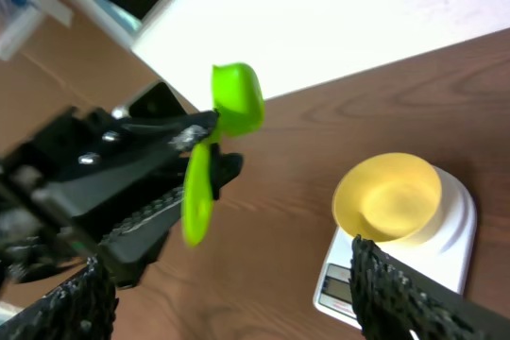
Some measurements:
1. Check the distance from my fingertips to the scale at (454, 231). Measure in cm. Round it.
The fingertips are 34 cm from the scale at (454, 231).
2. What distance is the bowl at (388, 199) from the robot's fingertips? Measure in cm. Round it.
The bowl at (388, 199) is 36 cm away.
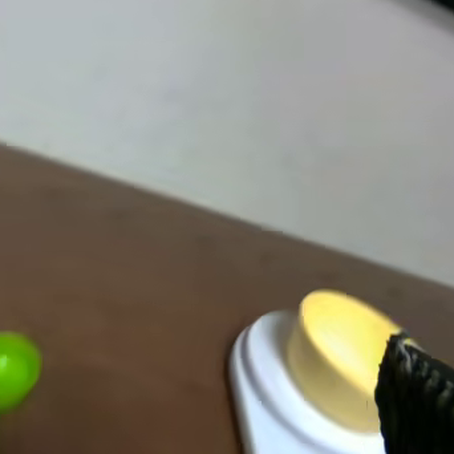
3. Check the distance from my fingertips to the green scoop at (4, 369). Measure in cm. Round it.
The fingertips are 23 cm from the green scoop at (4, 369).
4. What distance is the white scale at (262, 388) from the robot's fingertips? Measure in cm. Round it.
The white scale at (262, 388) is 26 cm away.
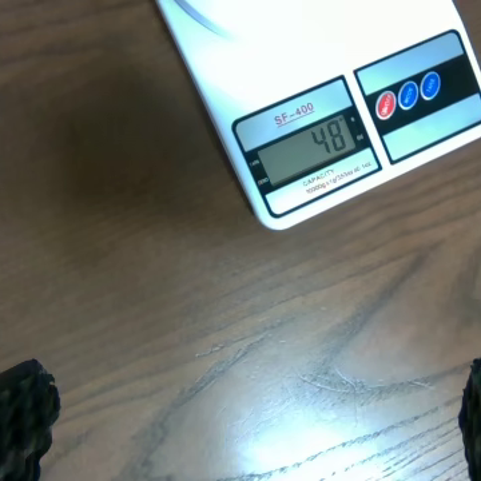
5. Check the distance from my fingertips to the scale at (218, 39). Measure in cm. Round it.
The fingertips are 19 cm from the scale.
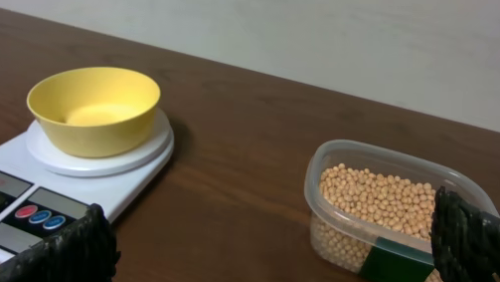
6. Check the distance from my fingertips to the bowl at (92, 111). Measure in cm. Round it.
The fingertips are 33 cm from the bowl at (92, 111).
